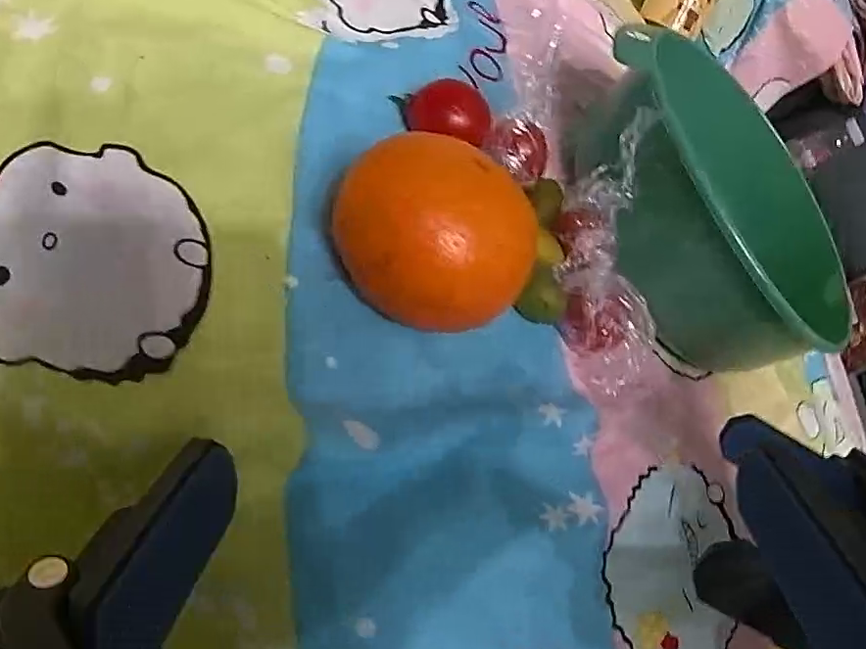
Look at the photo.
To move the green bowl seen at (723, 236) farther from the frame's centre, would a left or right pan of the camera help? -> Left
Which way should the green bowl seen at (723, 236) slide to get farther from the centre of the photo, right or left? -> Right
